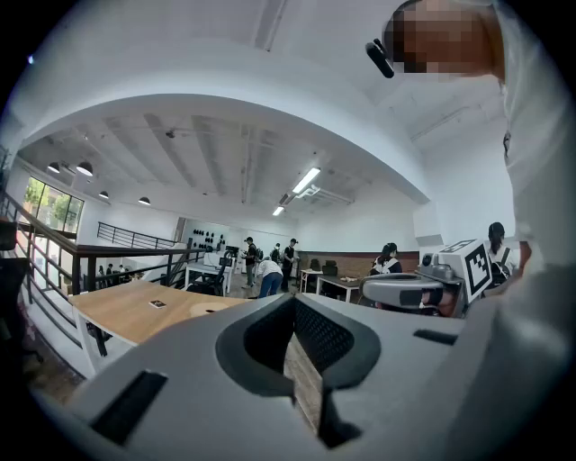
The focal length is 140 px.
Guess how far pixel column 172, row 202 is from the lens. Reply in plain English. Its depth is about 5.17 meters.
Guess how far pixel column 236, row 277 is from the lens. Reply in plain English. Its depth is about 5.00 meters.
Guess how far pixel column 312, row 275 is from the lens. Reply in plain English. Its depth is about 4.69 meters.
Guess how far pixel column 226, row 169 is from the lens. Reply in plain English. Its depth is about 4.06 meters.
Guess how far pixel column 296, row 131 is from the lens. Reply in plain English. Its depth is about 0.95 meters.
Guess how far pixel column 388, row 208 is from the lens. Reply in plain English. Its depth is about 2.47 meters.
